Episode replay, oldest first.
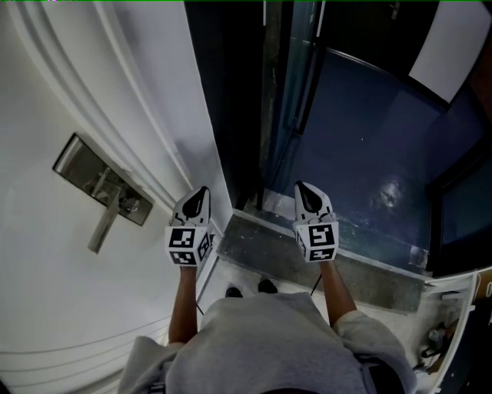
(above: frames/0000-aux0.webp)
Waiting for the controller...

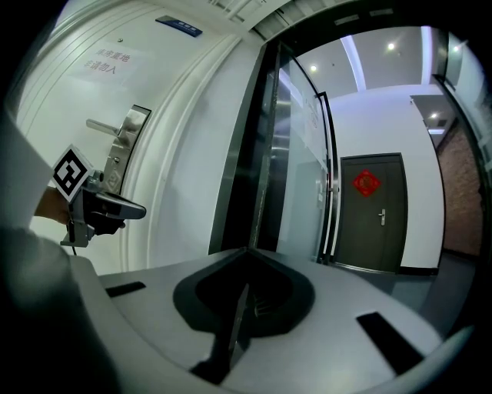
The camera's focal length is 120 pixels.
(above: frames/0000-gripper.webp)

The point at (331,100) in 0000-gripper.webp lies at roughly 254.4 cm from the camera.
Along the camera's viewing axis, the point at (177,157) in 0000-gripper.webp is 31.7 cm out.
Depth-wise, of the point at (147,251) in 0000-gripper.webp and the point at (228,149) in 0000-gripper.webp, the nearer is the point at (147,251) in 0000-gripper.webp.
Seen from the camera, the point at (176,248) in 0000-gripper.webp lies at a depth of 31.3 cm.
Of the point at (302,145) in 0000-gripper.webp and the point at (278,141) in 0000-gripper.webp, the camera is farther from the point at (302,145) in 0000-gripper.webp.
